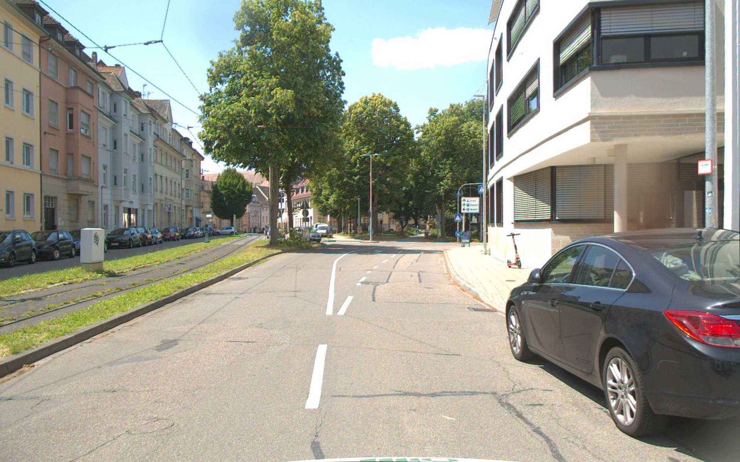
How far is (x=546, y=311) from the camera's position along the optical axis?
21.5ft

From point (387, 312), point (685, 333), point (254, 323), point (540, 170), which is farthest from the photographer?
point (540, 170)

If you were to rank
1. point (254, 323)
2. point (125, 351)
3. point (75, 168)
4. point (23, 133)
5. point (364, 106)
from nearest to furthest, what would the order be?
1. point (125, 351)
2. point (254, 323)
3. point (23, 133)
4. point (75, 168)
5. point (364, 106)

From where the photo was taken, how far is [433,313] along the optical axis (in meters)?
11.9

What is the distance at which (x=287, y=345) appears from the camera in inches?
324

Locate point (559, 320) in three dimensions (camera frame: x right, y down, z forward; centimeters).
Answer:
(184, 90, 626)

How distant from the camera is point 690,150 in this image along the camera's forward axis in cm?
1653

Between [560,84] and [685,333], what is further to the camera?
[560,84]

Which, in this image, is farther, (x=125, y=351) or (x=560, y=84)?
(x=560, y=84)

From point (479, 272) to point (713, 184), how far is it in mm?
12175

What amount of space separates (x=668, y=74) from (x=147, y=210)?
67.3 meters

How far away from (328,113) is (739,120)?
3501cm

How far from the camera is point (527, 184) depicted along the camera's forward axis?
2343 centimetres

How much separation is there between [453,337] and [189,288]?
889cm

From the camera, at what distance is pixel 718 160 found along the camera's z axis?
898 centimetres

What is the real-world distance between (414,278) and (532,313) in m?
13.3

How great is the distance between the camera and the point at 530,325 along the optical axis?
7083 millimetres

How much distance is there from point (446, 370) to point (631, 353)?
2.45m

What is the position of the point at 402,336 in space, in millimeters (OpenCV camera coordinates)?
(379, 1509, 9017)

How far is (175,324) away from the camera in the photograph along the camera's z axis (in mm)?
10529

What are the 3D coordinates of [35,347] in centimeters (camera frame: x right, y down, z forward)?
(-430, 145, 785)

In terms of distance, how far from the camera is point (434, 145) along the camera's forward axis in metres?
73.2
